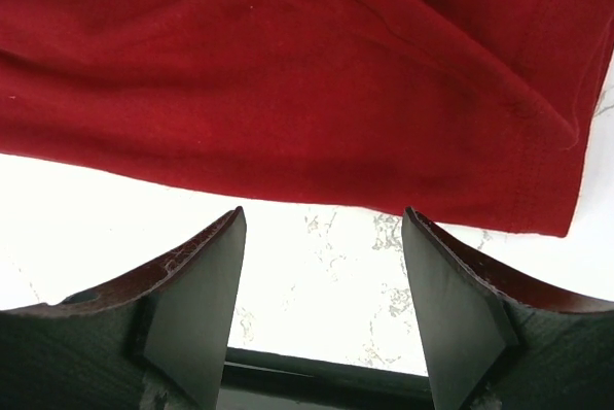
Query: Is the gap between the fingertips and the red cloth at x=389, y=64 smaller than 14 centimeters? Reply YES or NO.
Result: YES.
